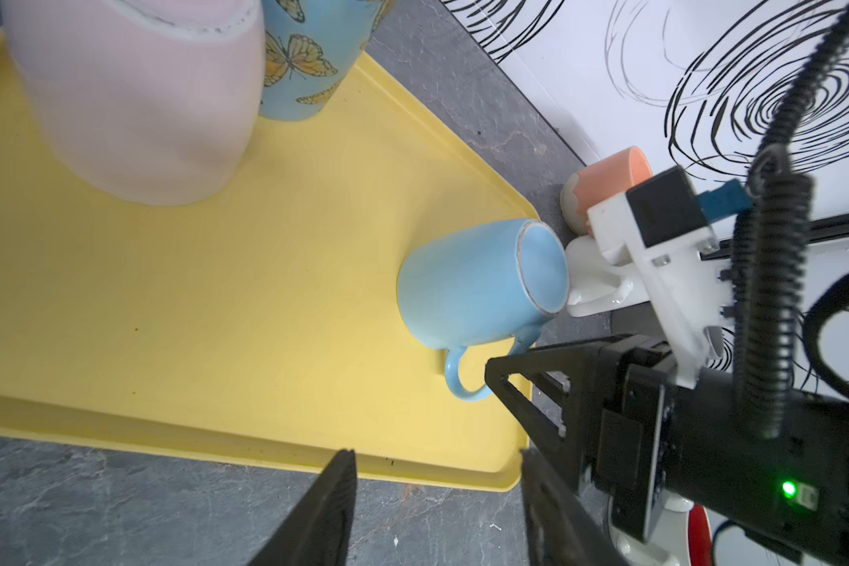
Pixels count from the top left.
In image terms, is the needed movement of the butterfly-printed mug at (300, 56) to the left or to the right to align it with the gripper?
right
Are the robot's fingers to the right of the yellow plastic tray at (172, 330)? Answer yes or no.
yes
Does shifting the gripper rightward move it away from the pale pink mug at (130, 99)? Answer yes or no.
yes
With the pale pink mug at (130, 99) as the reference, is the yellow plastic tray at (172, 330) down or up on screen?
down
